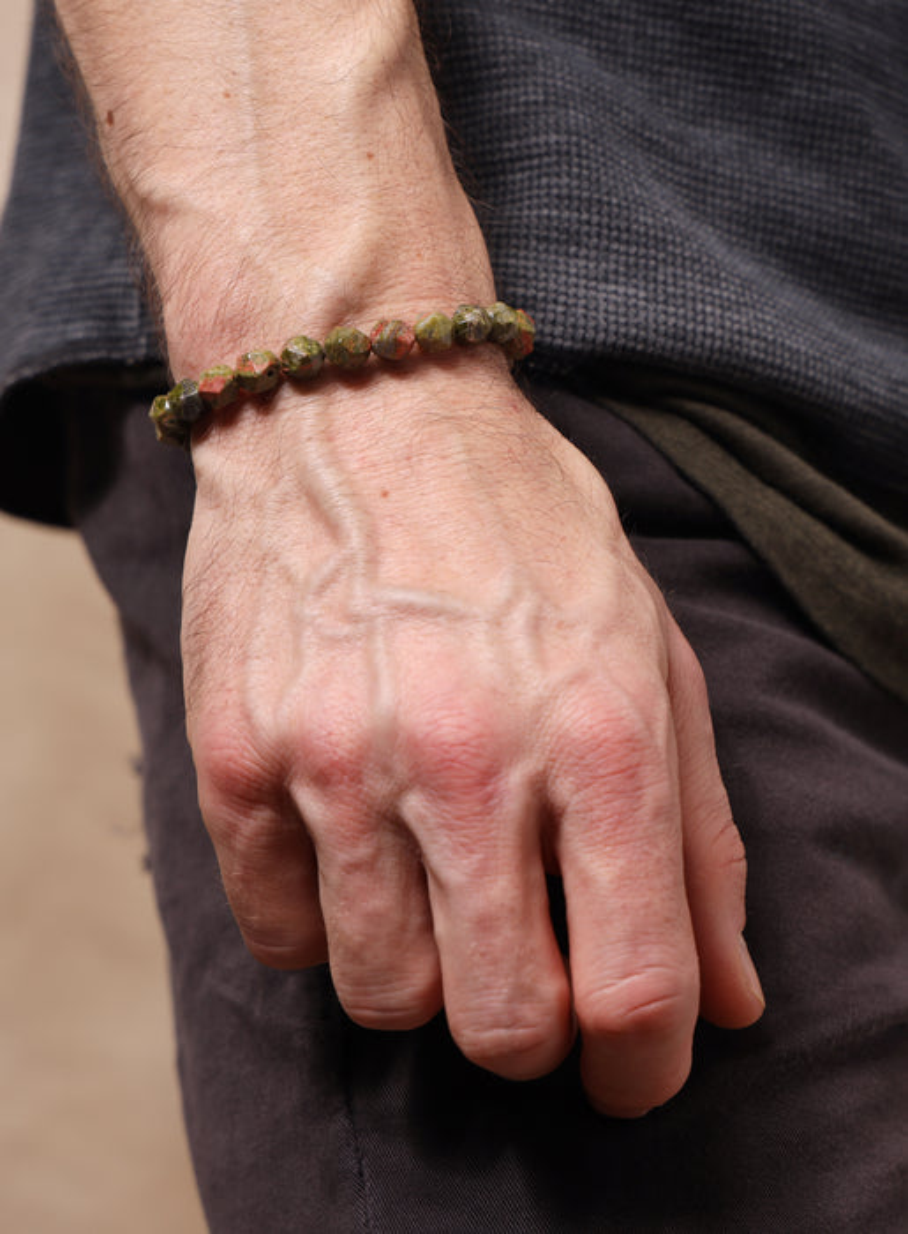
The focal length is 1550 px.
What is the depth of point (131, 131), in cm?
30.0
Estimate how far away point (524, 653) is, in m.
0.256
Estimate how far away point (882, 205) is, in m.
0.356
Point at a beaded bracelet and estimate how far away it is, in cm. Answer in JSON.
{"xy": [339, 355], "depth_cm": 27.6}
